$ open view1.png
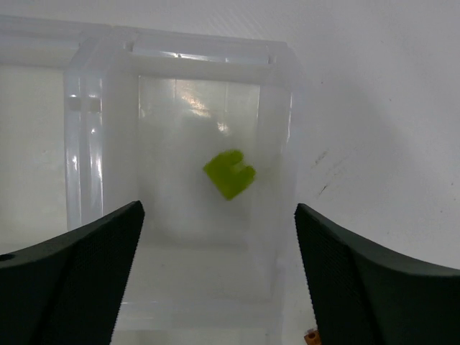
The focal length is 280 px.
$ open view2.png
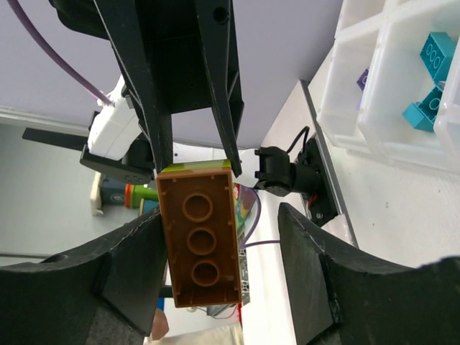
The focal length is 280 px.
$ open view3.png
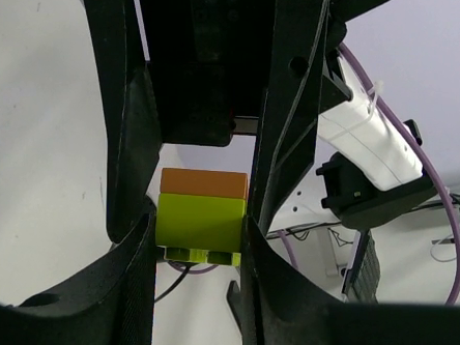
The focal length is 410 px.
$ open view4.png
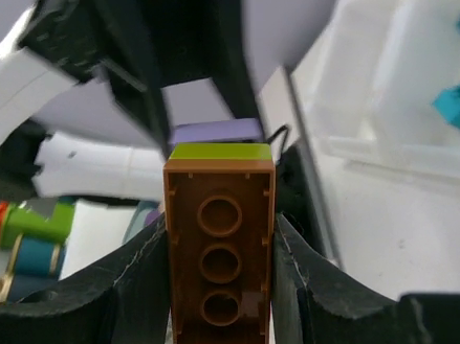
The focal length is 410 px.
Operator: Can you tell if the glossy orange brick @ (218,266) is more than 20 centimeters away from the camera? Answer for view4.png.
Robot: No
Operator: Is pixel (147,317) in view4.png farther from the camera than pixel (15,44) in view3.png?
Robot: No
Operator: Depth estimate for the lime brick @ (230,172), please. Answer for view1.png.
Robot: 24.0 centimeters
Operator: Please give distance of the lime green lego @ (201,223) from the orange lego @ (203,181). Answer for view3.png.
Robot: 1.5 centimeters
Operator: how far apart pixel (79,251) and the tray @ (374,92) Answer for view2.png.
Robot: 39.3 centimeters
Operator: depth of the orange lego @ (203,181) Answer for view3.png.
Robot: 14.4 centimeters
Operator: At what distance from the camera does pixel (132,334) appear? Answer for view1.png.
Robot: 25.7 centimeters
